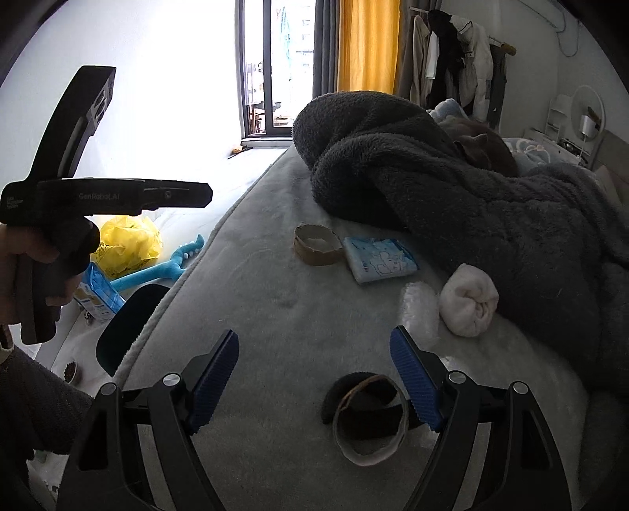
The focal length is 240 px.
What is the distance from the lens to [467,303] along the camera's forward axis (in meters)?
0.18

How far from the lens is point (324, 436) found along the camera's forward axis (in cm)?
12.4

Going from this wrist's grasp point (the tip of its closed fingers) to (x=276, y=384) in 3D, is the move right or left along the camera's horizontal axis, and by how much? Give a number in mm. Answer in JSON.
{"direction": "left", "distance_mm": 27}

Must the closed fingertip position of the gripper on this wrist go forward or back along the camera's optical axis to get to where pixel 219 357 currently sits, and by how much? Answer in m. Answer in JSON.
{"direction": "back", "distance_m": 0.039}

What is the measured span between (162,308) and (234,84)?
2295 millimetres

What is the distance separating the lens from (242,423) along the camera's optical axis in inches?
4.96

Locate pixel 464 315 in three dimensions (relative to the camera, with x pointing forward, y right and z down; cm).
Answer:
(17.8, 13.1, 4.4)

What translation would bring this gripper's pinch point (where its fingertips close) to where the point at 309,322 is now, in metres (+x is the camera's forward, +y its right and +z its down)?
(0.064, -0.005, 0.010)

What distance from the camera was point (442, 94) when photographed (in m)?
1.19

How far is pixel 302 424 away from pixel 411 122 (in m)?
0.38

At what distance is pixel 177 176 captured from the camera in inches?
51.21

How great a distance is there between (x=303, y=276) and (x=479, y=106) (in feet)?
6.60

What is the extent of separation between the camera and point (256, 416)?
0.13 meters

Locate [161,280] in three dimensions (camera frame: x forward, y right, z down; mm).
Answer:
(818, -602, 59)

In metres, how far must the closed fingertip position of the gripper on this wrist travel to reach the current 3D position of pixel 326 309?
0.08

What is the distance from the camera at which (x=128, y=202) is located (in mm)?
95

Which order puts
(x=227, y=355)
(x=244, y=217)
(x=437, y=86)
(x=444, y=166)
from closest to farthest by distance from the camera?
(x=227, y=355) < (x=444, y=166) < (x=244, y=217) < (x=437, y=86)

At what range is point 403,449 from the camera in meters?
0.12

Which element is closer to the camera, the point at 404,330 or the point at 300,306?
the point at 404,330

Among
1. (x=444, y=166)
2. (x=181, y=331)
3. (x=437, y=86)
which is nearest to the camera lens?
(x=181, y=331)

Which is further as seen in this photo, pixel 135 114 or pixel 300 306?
pixel 135 114

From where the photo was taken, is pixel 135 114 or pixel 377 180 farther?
pixel 135 114

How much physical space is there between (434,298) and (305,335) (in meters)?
0.11

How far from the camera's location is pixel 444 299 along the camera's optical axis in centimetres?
19.3

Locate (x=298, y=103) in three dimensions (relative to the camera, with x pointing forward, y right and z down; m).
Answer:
(1.932, -0.145, -1.547)

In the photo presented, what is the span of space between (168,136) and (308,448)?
1.59m

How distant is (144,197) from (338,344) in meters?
0.17
